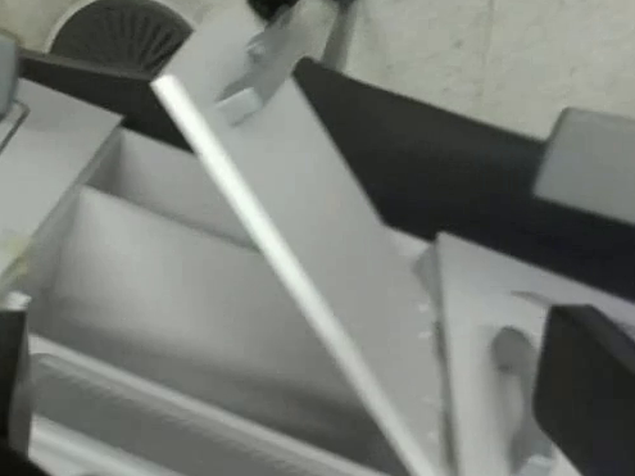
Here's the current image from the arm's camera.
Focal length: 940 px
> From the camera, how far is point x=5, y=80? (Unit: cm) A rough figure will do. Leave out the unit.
54
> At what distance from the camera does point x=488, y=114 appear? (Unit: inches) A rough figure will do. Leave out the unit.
48
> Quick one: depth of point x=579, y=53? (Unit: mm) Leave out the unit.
1177
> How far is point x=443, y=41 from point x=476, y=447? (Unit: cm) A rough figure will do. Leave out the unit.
77
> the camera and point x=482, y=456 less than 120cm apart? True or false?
true
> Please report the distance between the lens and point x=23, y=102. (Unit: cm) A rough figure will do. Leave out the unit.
66
